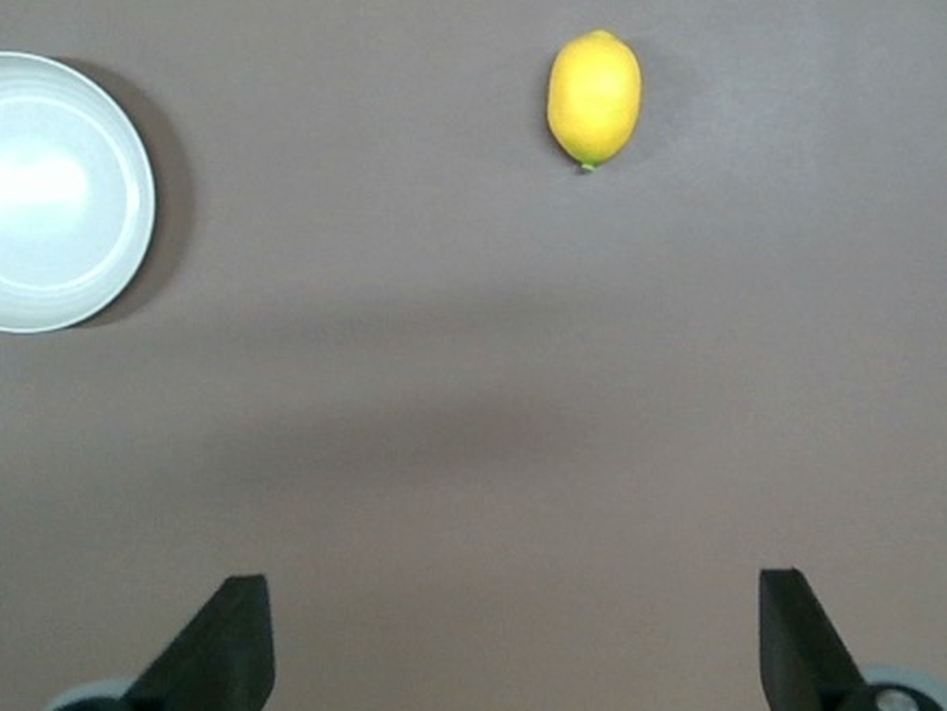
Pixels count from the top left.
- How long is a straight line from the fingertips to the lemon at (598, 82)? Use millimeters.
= 418
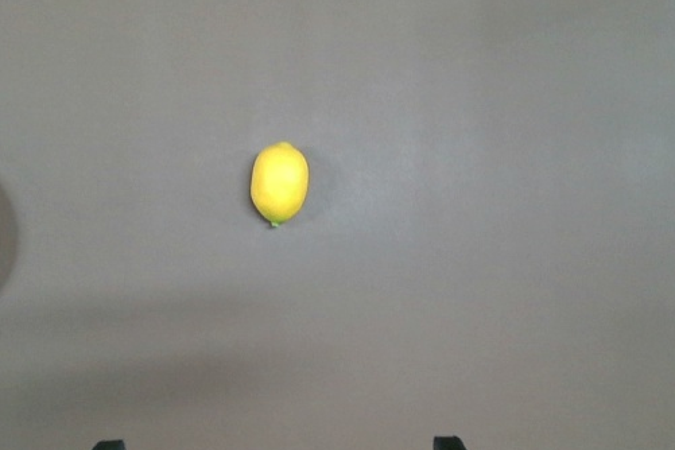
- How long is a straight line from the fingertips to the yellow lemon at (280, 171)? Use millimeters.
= 416
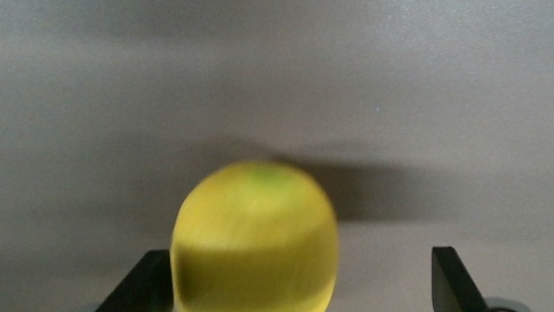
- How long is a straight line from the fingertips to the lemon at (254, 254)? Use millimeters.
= 31
